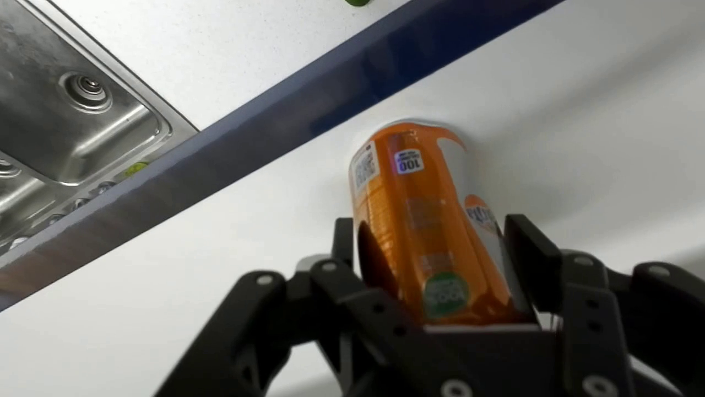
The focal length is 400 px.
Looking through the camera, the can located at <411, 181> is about 0.153 metres away.
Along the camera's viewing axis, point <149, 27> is 0.760 metres out.
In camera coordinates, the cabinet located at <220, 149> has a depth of 0.234 metres.
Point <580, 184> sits 0.211 metres from the camera.
